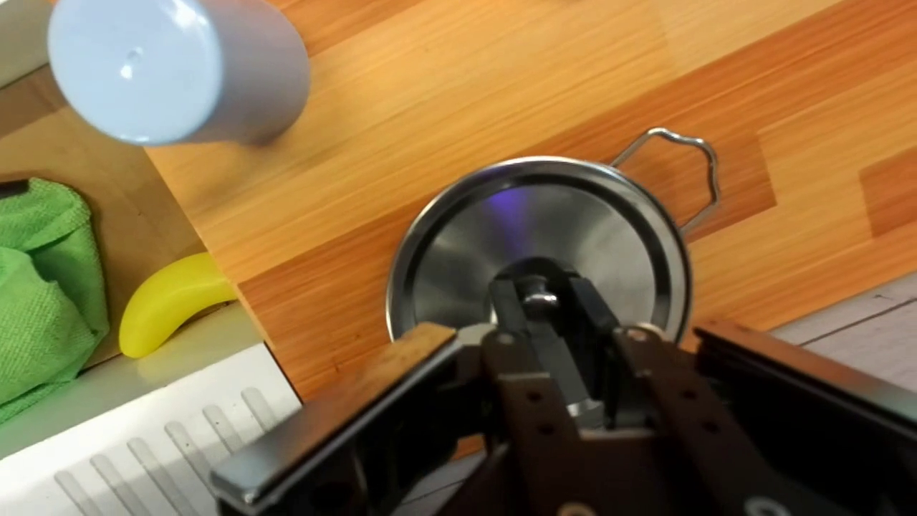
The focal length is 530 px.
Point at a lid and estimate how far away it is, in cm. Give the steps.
Location: (555, 208)
Edges: (400, 247), (685, 249)
Size in the image = sqrt((685 - 400)^2 + (249 - 247)^2) = 285 px
True size: about 9.7 cm
Depth = focal length * true size / size in the image = 530 * 9.7 / 285 = 18.0 cm
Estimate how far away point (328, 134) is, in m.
0.190
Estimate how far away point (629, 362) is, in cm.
11.1
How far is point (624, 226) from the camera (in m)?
0.179
